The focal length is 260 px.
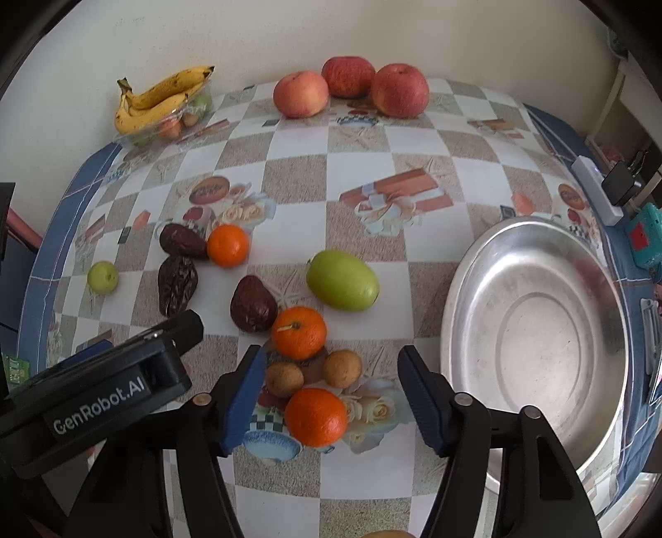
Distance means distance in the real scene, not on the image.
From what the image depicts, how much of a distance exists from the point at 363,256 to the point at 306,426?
0.418 feet

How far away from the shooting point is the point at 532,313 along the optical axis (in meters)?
0.162

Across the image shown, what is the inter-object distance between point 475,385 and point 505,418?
97mm

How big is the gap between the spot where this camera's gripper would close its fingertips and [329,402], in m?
0.031

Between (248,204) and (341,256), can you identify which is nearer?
(341,256)

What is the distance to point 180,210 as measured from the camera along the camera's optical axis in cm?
23.3

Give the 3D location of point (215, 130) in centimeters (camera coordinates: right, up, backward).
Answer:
(-16.2, 21.8, -28.6)

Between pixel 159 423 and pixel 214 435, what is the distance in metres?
0.024

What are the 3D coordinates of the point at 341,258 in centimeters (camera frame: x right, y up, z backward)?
(0.7, 1.6, -15.8)

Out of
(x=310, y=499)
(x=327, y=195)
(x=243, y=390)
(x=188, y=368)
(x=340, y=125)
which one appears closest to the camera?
(x=243, y=390)

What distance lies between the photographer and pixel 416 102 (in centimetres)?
22.5

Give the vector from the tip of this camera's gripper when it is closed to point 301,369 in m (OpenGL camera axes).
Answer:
(-0.021, -0.022, -0.039)

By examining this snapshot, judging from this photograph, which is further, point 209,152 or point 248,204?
point 209,152

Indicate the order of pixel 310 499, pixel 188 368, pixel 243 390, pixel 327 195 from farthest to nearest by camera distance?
pixel 327 195 > pixel 188 368 > pixel 310 499 > pixel 243 390

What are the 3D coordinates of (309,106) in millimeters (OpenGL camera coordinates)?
(-25, 212, -249)

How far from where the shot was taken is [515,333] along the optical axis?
15.9 centimetres

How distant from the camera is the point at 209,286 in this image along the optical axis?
0.646 ft

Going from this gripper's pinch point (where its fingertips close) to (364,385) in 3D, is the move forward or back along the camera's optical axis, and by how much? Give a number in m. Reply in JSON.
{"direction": "forward", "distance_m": 0.031}

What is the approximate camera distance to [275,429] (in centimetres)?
15.2

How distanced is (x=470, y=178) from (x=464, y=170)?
0.011m

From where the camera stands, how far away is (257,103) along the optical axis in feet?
1.013

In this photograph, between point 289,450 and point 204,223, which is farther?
point 204,223

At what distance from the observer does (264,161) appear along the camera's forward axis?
239mm

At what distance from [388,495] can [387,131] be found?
0.339 meters

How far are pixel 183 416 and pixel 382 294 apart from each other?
15.0cm

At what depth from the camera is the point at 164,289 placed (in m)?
0.173

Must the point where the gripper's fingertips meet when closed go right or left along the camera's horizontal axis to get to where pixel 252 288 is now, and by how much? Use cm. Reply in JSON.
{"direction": "left", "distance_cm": 5.4}
